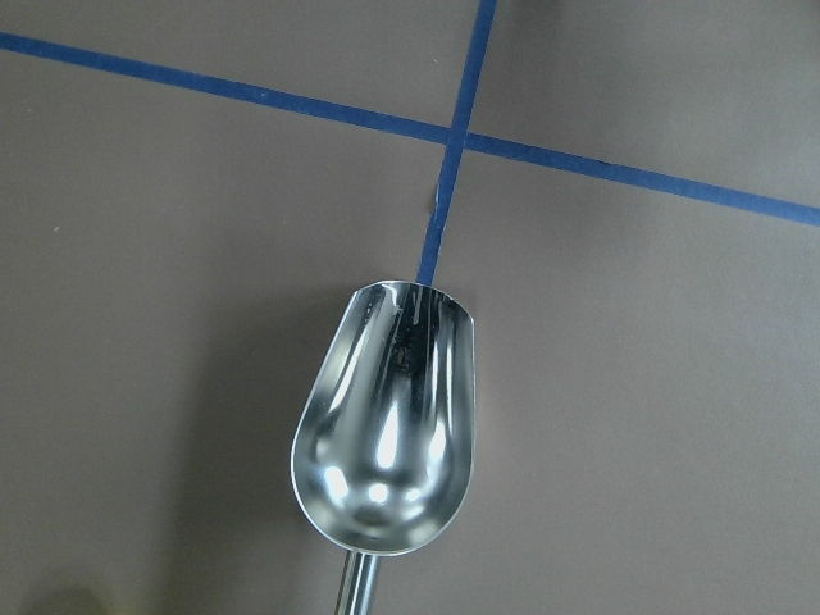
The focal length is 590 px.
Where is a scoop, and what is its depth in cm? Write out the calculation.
Pixel: (386, 432)
Endpoints: (382, 282), (382, 555)
Span in pixels = 555 - 282 = 273 px
Real span ~ 14.8 cm
Depth = focal length * real span / span in pixels = 590 * 14.8 / 273 = 32.0 cm
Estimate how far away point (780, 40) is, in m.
0.35
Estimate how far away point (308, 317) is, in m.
0.36
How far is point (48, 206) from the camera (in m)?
0.36
